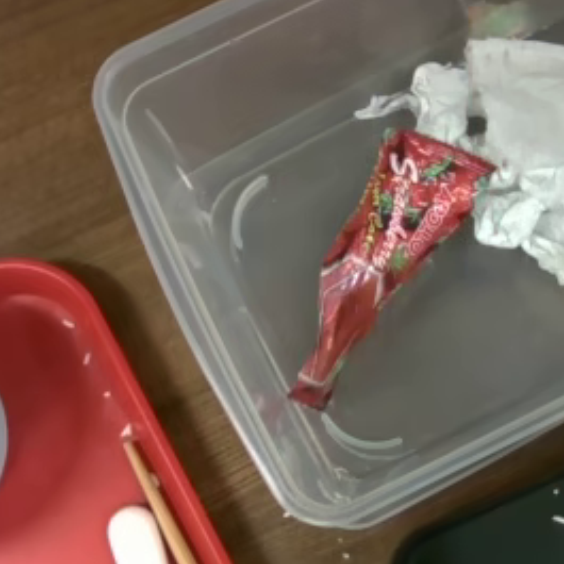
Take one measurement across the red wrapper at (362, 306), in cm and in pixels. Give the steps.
Actual size ≈ 13.4 cm
Opposite edges: (312, 407), (444, 142)
Size in the image = √((444 − 312)² + (407 − 142)²) = 296 px
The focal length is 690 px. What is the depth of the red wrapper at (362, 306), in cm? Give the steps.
Distance = focal length × actual size ÷ size in the image = 690 × 13.4 ÷ 296 = 31.2 cm
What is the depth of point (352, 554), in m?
0.310
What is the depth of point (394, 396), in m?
0.319
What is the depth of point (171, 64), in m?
0.254
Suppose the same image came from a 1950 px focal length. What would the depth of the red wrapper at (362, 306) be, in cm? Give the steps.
Distance = focal length × actual size ÷ size in the image = 1950 × 13.4 ÷ 296 = 88.3 cm
